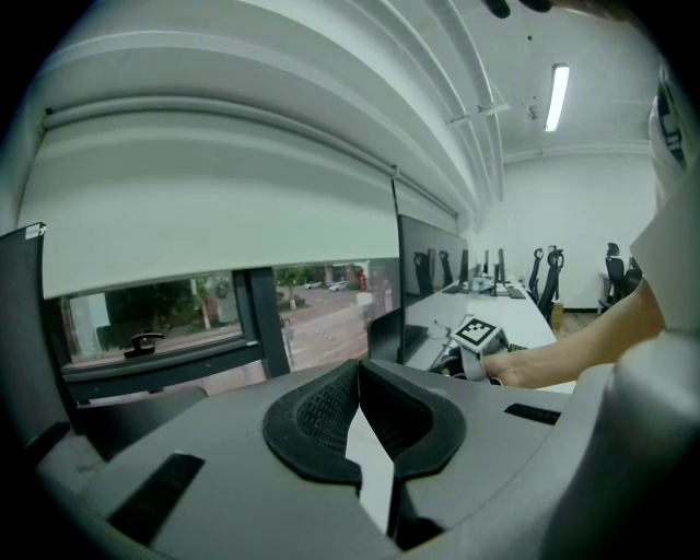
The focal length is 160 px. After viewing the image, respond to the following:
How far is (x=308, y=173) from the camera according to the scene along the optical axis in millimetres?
606

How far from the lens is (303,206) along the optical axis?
23.37 inches

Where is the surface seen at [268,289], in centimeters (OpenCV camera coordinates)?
(-29.5, 3.4, 52.9)

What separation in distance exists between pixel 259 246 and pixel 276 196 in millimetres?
194

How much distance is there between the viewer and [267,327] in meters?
0.523

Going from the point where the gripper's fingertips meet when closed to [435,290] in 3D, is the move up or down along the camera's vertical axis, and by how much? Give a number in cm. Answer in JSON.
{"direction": "up", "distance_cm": 2.8}

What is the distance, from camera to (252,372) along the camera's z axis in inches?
20.95

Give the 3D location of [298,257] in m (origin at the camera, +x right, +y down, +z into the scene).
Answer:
(-0.205, -0.080, 0.579)

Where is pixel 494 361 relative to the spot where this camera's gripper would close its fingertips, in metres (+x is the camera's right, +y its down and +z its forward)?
(0.203, 0.070, 0.080)

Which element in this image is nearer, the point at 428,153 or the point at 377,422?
the point at 377,422

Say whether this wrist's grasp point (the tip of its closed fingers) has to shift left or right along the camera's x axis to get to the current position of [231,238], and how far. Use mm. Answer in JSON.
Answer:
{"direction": "left", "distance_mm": 379}

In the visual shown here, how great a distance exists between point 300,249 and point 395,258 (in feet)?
2.065

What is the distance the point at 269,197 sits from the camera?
50.2 cm

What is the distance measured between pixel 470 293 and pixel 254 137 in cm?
186.3

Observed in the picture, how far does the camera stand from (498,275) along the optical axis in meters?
1.340

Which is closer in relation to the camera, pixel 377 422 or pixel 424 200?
pixel 377 422

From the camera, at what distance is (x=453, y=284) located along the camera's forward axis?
1.591ft

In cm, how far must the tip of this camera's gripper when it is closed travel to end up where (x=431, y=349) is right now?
34.4

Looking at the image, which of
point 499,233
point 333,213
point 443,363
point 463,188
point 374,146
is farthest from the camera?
point 499,233

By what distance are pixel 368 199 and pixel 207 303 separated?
34.51 inches

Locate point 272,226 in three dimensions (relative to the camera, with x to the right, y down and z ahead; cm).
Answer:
(-27.8, -17.9, 51.5)

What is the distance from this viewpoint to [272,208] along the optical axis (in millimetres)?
512

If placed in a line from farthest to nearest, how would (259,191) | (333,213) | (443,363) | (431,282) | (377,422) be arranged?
(333,213) → (259,191) → (431,282) → (443,363) → (377,422)

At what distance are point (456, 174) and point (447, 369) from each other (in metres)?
1.946

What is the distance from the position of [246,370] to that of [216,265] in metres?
0.407

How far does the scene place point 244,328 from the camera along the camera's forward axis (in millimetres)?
499

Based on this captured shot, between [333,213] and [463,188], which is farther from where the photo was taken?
[463,188]
